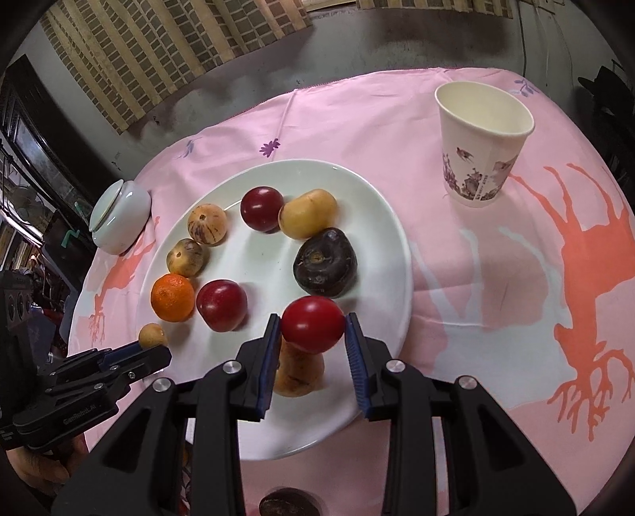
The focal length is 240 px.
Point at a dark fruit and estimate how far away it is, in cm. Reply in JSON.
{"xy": [326, 262], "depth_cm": 16.1}
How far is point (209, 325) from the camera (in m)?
0.168
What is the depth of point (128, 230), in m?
0.319
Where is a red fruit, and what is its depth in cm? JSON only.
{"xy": [312, 324], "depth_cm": 11.6}
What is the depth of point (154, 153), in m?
0.954
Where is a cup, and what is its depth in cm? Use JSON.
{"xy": [482, 143], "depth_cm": 10.8}
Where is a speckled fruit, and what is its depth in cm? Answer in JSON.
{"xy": [296, 375], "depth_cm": 12.3}
